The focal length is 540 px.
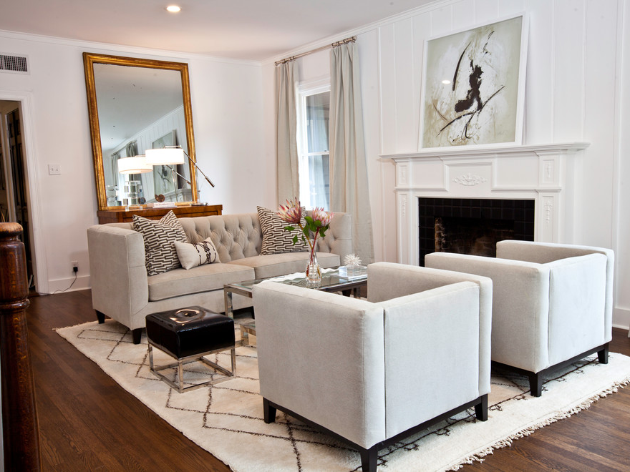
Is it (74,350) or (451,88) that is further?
(451,88)

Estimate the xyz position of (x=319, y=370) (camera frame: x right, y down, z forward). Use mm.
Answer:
(19, 538, 2152)

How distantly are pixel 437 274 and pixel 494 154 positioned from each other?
2348mm

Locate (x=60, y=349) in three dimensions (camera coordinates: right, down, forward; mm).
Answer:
(-1791, 799, 3813)

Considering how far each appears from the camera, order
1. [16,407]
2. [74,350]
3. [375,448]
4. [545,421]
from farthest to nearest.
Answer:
1. [74,350]
2. [545,421]
3. [375,448]
4. [16,407]

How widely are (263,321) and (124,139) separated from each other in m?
4.45

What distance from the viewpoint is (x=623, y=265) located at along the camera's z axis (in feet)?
12.5

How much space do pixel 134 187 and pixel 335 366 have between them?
15.6 feet

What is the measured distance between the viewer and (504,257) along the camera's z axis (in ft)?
11.7

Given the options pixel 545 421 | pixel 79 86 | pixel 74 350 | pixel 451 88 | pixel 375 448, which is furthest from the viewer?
pixel 79 86

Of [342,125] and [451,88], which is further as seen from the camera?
[342,125]

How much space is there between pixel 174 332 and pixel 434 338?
143 cm

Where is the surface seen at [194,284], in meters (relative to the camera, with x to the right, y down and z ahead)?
(-0.90, 0.36, 4.04)

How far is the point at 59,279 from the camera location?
5853mm

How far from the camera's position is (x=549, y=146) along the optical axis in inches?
158

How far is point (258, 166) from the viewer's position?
7.29 meters

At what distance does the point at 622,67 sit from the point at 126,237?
3654 millimetres

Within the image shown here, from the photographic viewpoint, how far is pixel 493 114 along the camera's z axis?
450cm

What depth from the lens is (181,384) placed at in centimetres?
295

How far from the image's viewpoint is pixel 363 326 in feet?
6.42

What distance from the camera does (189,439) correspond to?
7.94ft

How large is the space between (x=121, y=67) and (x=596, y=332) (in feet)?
18.1

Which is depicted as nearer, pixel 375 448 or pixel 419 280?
pixel 375 448
